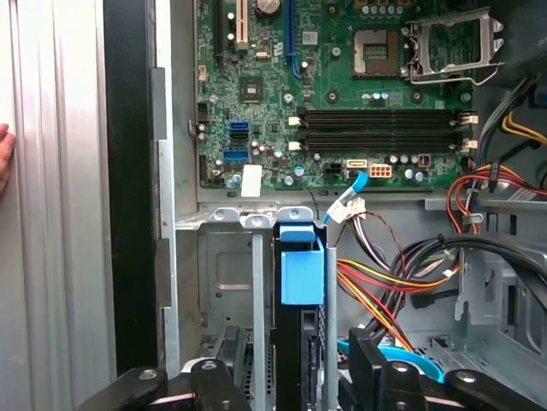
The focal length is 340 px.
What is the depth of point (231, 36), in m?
0.285
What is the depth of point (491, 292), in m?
0.264
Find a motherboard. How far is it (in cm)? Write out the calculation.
Position in the image: (320, 92)
Edge pixels: (197, 94), (472, 94)
Apparent size = 472 - 197 = 275 px
True size ≈ 24.2 cm
Depth = focal length · true size / apparent size = 340 · 24.2 / 275 = 29.9 cm
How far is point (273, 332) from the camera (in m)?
0.171
